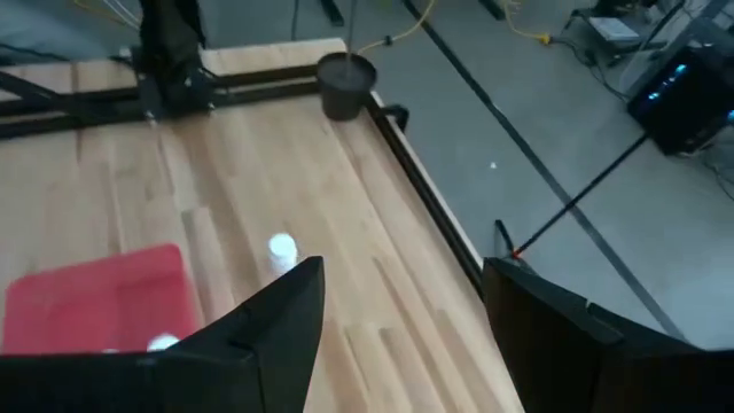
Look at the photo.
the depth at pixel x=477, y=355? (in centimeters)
56.2 centimeters
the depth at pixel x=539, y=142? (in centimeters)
220.5 centimeters
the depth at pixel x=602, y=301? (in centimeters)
165.0 centimeters
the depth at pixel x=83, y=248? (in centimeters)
53.8 centimeters
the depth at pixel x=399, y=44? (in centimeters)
250.6 centimeters
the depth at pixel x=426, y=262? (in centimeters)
63.5 centimeters
